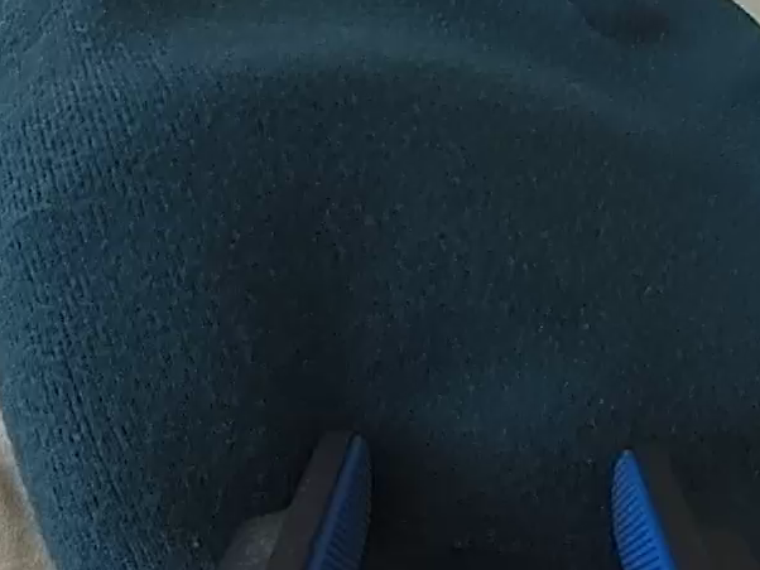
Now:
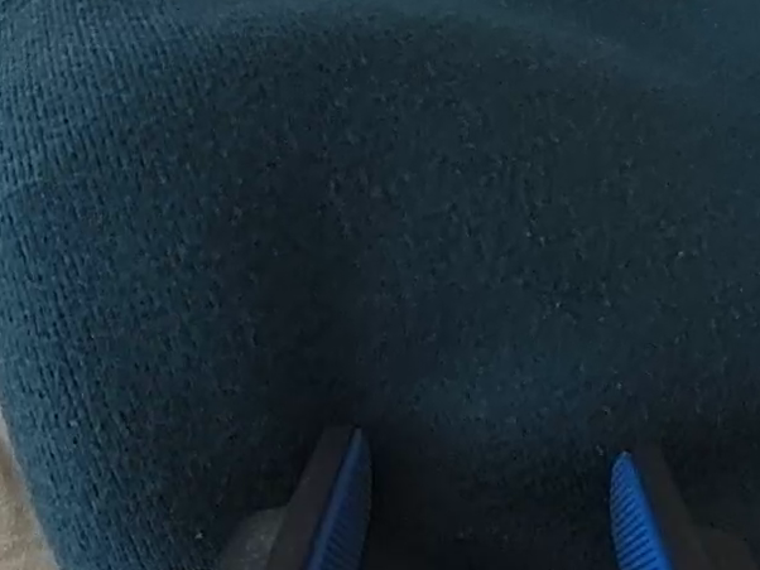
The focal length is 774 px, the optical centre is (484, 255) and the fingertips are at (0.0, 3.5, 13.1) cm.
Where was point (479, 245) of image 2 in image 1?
[466, 271]
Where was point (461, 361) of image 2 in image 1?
[452, 379]
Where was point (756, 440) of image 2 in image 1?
[737, 458]
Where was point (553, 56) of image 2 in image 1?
[532, 100]
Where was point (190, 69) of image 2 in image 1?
[192, 104]
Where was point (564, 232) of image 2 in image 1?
[545, 262]
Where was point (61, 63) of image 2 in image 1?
[67, 98]
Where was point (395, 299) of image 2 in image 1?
[388, 319]
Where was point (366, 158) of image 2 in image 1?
[359, 189]
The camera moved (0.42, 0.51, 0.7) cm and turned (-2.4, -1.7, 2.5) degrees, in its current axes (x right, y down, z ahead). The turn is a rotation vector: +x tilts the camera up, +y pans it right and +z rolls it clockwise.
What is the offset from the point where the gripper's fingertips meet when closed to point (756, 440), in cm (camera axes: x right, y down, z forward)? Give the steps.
Match in image 1: (737, 458)
Lens distortion: too large to triangulate
Depth ≈ 13.1 cm
Right of the camera ≈ 4.9 cm
Down from the camera ≈ 3.4 cm
Offset = (right, down, depth) − fingertips = (4.9, 3.4, 13.1) − (0.0, 3.5, 13.1) = (4.9, -0.1, 0.0) cm
Between the fingers? maybe
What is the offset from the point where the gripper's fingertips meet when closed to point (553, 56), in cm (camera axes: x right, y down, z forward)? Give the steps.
Match in image 1: (532, 100)
Lens distortion: too large to triangulate
Depth ≈ 16.4 cm
Right of the camera = (x − centre x) × depth ÷ focal length = (553 − 484) × 16.4 ÷ 774 = 1.5 cm
Down from the camera = (y − centre y) × depth ÷ focal length = (56 − 255) × 16.4 ÷ 774 = -4.2 cm
Offset = (right, down, depth) − fingertips = (1.5, -4.2, 16.4) − (0.0, 3.5, 13.1) = (1.5, -7.7, 3.3) cm
Between the fingers? no
